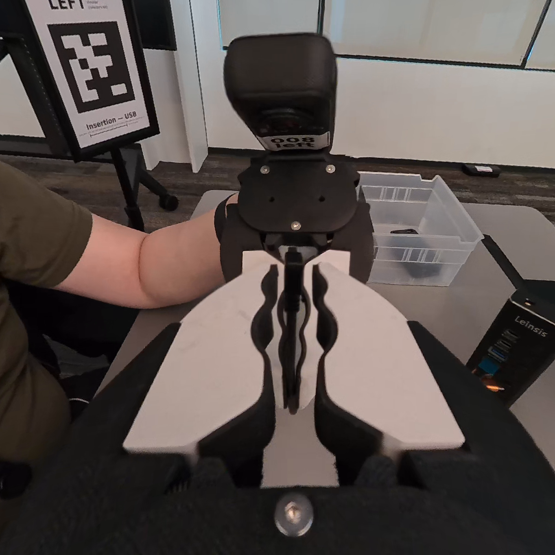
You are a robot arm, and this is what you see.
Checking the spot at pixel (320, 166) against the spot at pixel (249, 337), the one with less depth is the spot at pixel (249, 337).
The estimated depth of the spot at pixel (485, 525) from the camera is five centimetres.
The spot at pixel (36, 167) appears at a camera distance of two hundred sixty-two centimetres.
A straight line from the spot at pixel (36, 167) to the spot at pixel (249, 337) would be three hundred twenty-one centimetres long.
